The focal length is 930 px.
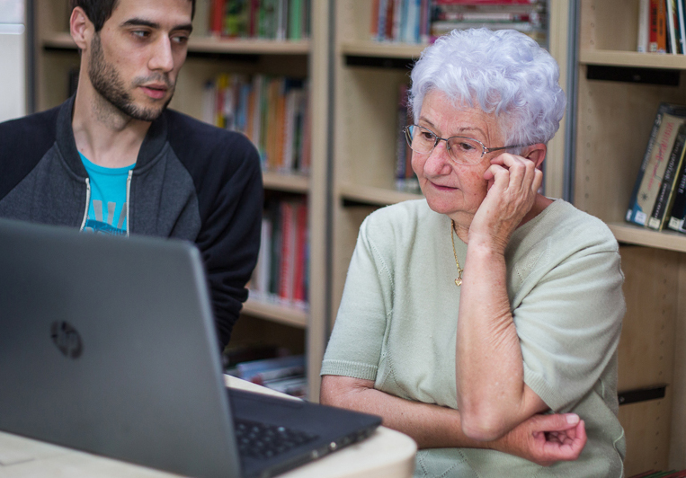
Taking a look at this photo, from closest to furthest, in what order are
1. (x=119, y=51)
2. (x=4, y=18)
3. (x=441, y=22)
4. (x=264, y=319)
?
(x=119, y=51) → (x=441, y=22) → (x=264, y=319) → (x=4, y=18)

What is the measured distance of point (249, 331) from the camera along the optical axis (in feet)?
10.9

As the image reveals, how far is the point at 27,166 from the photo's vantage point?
171cm

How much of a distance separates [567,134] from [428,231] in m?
0.60

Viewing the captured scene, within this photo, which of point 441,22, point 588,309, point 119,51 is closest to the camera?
point 588,309

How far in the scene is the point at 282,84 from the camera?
292 cm

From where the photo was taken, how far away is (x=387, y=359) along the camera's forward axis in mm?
1494

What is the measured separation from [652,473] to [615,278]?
1032 mm

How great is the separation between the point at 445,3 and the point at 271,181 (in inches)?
30.3

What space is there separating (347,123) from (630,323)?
0.96 m

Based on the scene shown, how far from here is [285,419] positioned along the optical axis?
3.37ft

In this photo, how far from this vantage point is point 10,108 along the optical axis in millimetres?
4383

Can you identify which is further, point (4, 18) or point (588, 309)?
point (4, 18)

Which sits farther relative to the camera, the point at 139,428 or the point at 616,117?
the point at 616,117

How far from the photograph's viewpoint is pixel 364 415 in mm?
1031

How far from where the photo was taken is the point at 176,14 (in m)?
1.74

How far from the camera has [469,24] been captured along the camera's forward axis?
2388 millimetres

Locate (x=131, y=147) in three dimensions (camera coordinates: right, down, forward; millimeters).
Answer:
(-403, -174, 1768)

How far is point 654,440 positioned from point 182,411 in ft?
5.47

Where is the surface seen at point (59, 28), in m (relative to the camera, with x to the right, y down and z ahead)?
(-1.11, -0.83, 3.64)

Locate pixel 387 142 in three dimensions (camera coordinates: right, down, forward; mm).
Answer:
(131, -282, 2703)

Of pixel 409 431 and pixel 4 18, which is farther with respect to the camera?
pixel 4 18

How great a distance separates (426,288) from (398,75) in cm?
131
